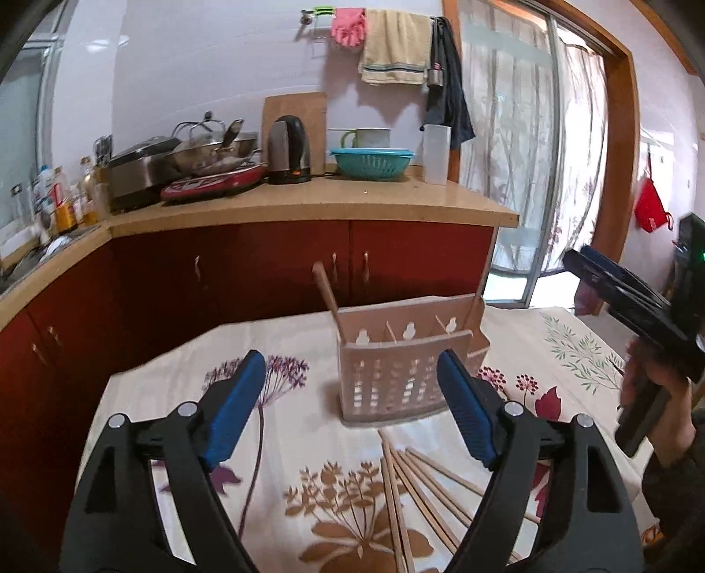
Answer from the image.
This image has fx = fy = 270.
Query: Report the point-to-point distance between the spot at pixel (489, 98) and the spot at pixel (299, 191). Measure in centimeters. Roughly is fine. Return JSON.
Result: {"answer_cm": 116}
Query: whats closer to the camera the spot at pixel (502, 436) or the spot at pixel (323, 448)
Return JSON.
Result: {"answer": "spot at pixel (502, 436)"}
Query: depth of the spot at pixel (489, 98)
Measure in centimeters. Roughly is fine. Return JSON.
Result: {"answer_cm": 102}
